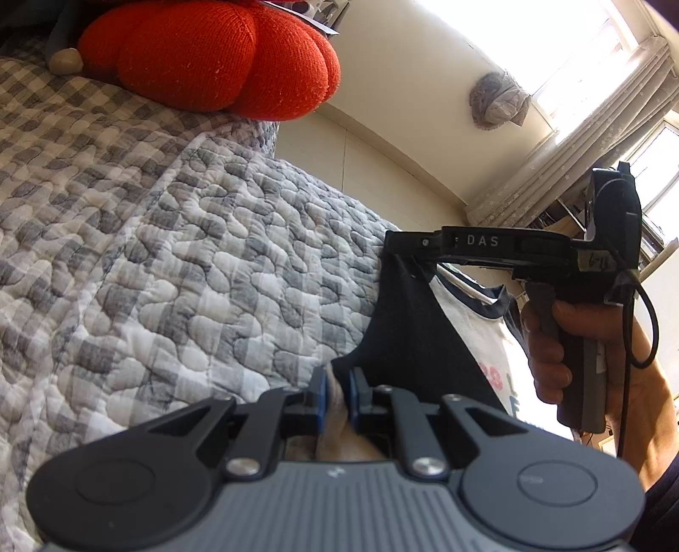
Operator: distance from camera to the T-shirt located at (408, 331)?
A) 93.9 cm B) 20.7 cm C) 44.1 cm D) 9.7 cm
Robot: B
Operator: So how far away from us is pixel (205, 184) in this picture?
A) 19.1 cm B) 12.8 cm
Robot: A
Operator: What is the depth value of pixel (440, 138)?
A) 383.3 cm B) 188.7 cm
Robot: B
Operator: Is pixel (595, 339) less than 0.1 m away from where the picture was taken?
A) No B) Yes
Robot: A
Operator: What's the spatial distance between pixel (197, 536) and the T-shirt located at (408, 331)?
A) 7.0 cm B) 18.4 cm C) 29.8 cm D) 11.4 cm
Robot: B
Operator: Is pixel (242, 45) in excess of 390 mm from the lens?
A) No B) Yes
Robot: A
